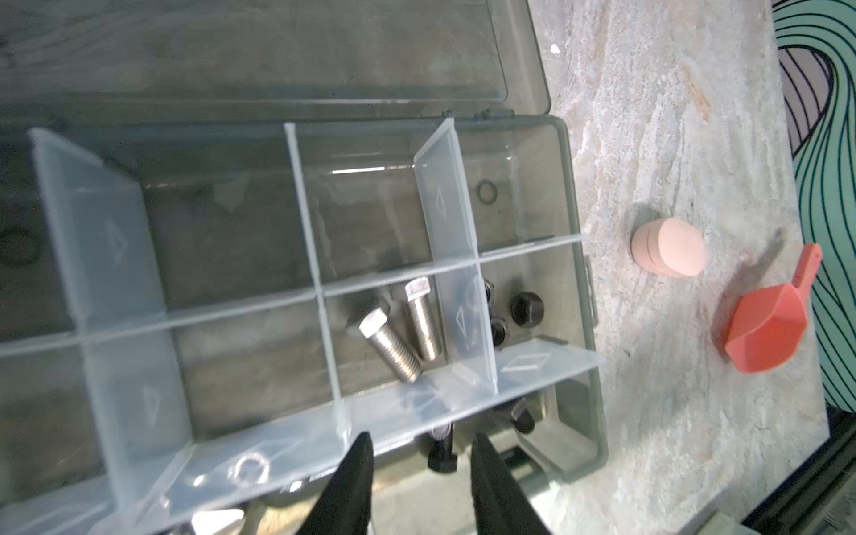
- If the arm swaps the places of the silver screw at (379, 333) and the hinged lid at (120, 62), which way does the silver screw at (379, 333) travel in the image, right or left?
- left
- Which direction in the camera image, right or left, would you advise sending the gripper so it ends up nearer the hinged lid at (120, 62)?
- left
